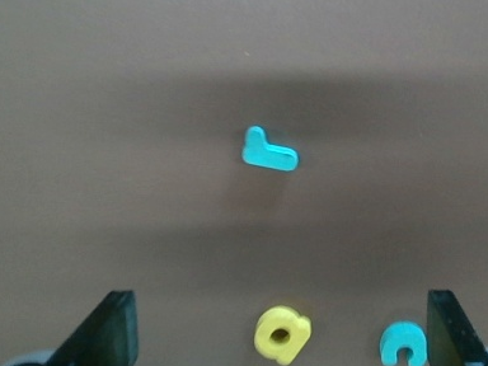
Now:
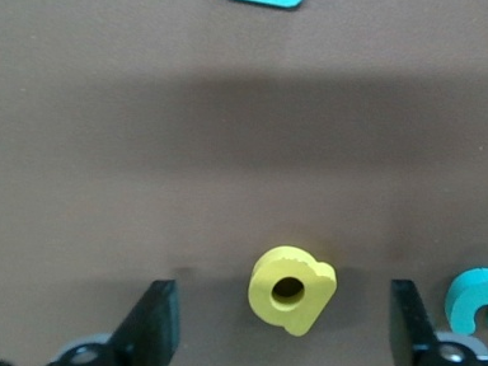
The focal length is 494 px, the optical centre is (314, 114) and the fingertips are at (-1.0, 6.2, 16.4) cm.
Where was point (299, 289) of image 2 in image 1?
[287, 335]
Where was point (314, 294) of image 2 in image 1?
[296, 338]
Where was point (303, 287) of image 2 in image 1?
[289, 334]
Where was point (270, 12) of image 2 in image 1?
[275, 173]
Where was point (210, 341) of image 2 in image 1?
out of view
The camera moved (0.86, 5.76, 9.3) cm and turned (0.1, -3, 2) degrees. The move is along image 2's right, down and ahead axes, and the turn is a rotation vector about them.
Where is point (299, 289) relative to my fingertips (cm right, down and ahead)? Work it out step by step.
In image 1: (287, 335)
Lens distortion: small
Without the rotation = (287, 335) rotated by (-0.1, 3, -2) degrees = (321, 336)
Disparity in y = 336 - 289 = 47 px
Pixels from centre = 336 - 114 = 222 px
Depth = (focal length * move down - pixels from centre * move ahead) / disparity = (494 * 5.76 - 222 * 9.3) / 47 = (2845.44 - 2064.6) / 47 = 780.84 / 47 = 16.6 cm
Right of the camera = (x - centre x) * depth / focal length = (299 - 314) * 16.6 / 494 = -0.5 cm
Down from the camera = (y - centre y) * depth / focal length = (289 - 114) * 16.6 / 494 = 5.9 cm
From the fingertips = (right, down, depth) - fingertips = (-0.5, 5.9, 16.6) - (-1.0, 6.2, 16.4) = (0.5, -0.3, 0.2) cm
Is that point where the fingertips would close? yes
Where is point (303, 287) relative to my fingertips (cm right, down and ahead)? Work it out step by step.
In image 1: (289, 334)
Lens distortion: small
Without the rotation = (289, 334) rotated by (-0.1, 3, -2) degrees = (323, 335)
Disparity in y = 335 - 287 = 48 px
Pixels from centre = 335 - 114 = 221 px
Depth = (focal length * move down - pixels from centre * move ahead) / disparity = (494 * 5.76 - 221 * 9.3) / 48 = (2845.44 - 2055.3) / 48 = 790.14 / 48 = 16.5 cm
Right of the camera = (x - centre x) * depth / focal length = (303 - 314) * 16.5 / 494 = -0.4 cm
Down from the camera = (y - centre y) * depth / focal length = (287 - 114) * 16.5 / 494 = 5.8 cm
From the fingertips = (right, down, depth) - fingertips = (-0.4, 5.8, 16.5) - (-1.0, 6.2, 16.4) = (0.6, -0.4, 0.1) cm
Is that point where the fingertips would close? yes
